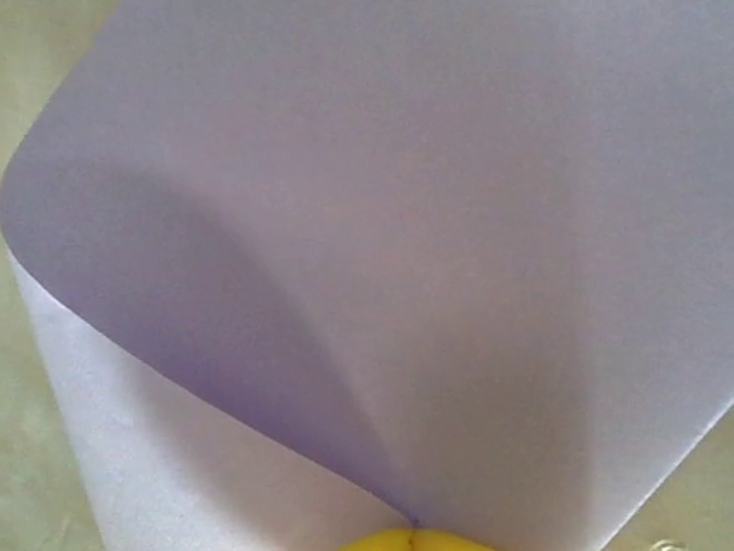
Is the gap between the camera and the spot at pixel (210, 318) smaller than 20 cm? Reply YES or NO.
YES
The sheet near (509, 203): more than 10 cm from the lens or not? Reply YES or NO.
NO
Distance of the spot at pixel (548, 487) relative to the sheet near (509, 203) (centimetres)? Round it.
Approximately 4 cm.
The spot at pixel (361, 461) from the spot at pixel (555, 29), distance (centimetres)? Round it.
My estimate is 6 cm.
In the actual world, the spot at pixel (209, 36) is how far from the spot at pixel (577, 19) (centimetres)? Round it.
Roughly 5 cm in a straight line.
